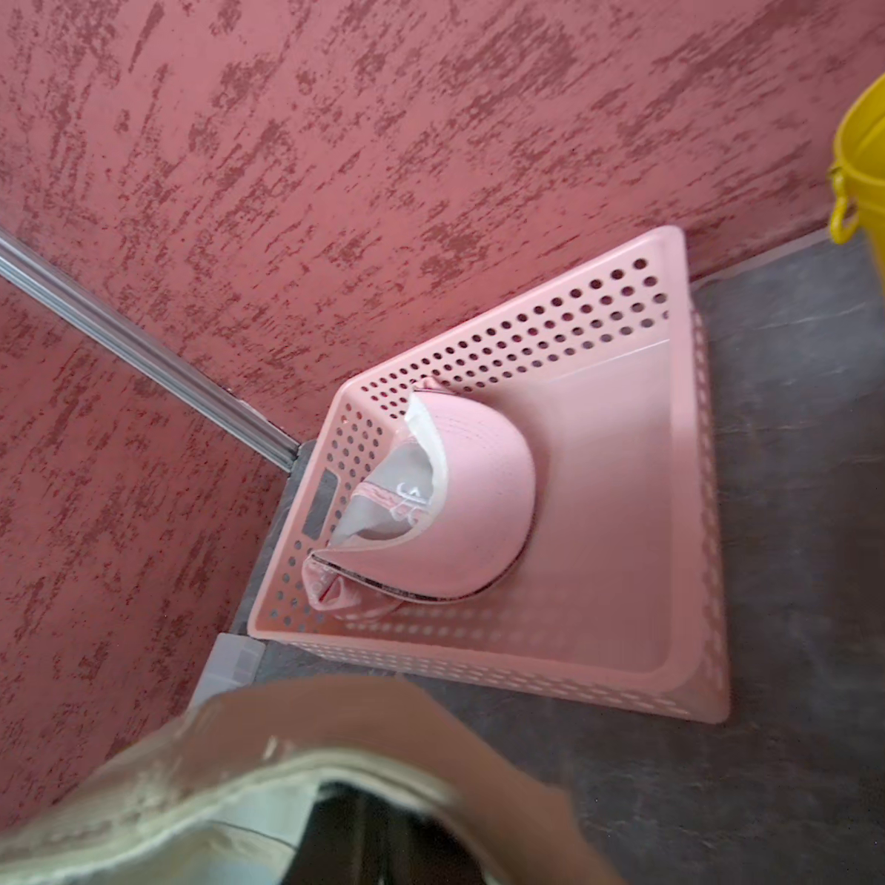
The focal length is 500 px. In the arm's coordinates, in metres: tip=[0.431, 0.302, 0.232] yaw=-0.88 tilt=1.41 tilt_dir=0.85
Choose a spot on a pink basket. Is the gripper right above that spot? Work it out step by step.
Pink basket: at (600, 625)
Spot straight below the gripper: (378, 719)
Offset right in the image ≈ -0.028 m (measured parallel to the ground, though from here the point appears right of the landing spot)
Offset up in the image ≈ 0.119 m
Image right, in the arm's axes = (cos(yaw), sin(yaw)) = (cos(-0.88), sin(-0.88)) = (0.637, -0.771)
Image up, in the arm's axes = (-sin(yaw), cos(yaw)) = (0.771, 0.637)
Move = offset right × image right + offset up × image up = -0.028 × (0.637, -0.771) + 0.119 × (0.771, 0.637) = (0.074, 0.097) m
New position = tip + move = (0.431, 0.302) + (0.074, 0.097) = (0.505, 0.399) m
Length of the move = √(0.074² + 0.097²) = 0.122 m
Lined up (within 0.02 m)? 0.122 ≥ 0.02, so no
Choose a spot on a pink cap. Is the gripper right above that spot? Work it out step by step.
Pink cap: at (461, 548)
Spot straight below the gripper: (378, 719)
Offset right in the image ≈ -0.101 m (measured parallel to the ground, though from here the point appears right of the landing spot)
Offset up in the image ≈ 0.201 m
Image right, in the arm's axes = (cos(yaw), sin(yaw)) = (cos(-0.88), sin(-0.88)) = (0.637, -0.771)
Image up, in the arm's axes = (-sin(yaw), cos(yaw)) = (0.771, 0.637)
Move = offset right × image right + offset up × image up = -0.101 × (0.637, -0.771) + 0.201 × (0.771, 0.637) = (0.091, 0.206) m
New position = tip + move = (0.431, 0.302) + (0.091, 0.206) = (0.522, 0.508) m
Length of the move = √(0.091² + 0.206²) = 0.225 m
Lined up (within 0.02 m)? 0.225 ≥ 0.02, so no
